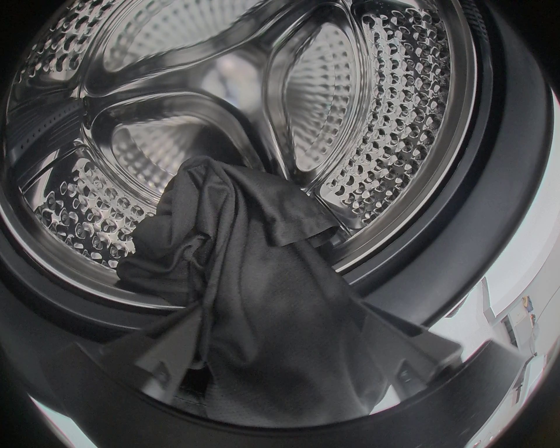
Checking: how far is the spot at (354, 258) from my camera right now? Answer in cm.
I'd estimate 12.2 cm.
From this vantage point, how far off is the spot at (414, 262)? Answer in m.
Depth: 0.092 m.
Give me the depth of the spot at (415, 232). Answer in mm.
Roughly 99 mm.
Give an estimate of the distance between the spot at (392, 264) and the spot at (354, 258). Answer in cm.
Estimated: 3.3 cm.
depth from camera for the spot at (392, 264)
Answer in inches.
Roughly 4.1 in from the viewpoint.
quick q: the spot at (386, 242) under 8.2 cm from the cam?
No
